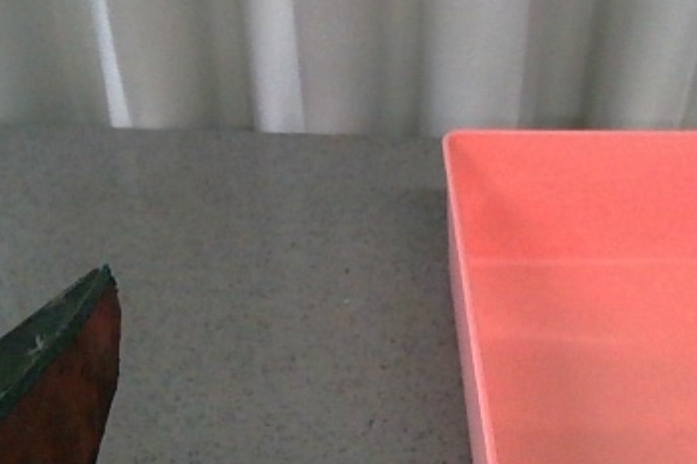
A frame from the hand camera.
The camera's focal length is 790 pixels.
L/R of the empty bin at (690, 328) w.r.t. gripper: right
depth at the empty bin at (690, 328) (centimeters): 49.2
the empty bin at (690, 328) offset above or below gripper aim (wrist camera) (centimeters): 29.0 down
